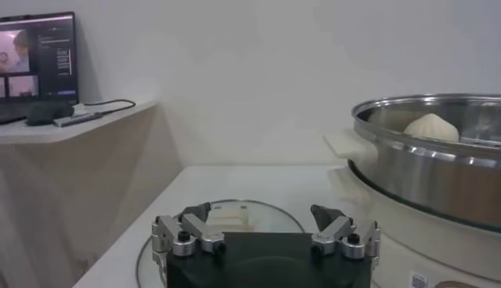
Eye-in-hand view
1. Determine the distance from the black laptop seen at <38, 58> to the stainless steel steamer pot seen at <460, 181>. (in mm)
994 millimetres
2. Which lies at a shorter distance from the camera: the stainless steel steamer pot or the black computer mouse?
The stainless steel steamer pot
